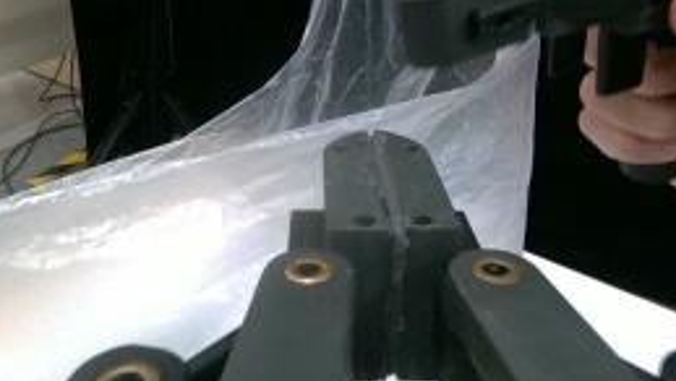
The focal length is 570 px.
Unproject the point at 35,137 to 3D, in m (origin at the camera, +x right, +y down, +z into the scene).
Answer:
(-0.950, -0.167, 1.727)

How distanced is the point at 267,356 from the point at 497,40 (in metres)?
0.163

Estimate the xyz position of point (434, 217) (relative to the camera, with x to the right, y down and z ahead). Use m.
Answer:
(0.014, 0.004, 0.085)

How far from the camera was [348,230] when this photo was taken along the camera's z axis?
81 millimetres

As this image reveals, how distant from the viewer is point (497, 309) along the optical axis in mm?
67

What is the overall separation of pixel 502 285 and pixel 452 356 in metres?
0.012

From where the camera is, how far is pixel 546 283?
0.234ft

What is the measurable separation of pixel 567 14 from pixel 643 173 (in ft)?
0.325

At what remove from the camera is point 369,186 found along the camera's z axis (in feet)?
0.313

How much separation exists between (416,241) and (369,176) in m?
0.021

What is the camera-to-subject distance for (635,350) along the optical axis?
47.6cm

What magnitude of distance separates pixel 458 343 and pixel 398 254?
0.046 ft

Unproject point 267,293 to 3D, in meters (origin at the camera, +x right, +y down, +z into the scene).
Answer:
(-0.008, 0.012, 0.068)

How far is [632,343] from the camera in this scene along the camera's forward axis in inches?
19.02

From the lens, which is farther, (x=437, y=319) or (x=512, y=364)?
(x=437, y=319)

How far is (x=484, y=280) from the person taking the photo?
0.238 ft

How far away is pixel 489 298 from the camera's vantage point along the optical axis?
69 mm

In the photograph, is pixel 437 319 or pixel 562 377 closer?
pixel 562 377

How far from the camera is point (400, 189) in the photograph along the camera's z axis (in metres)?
0.095
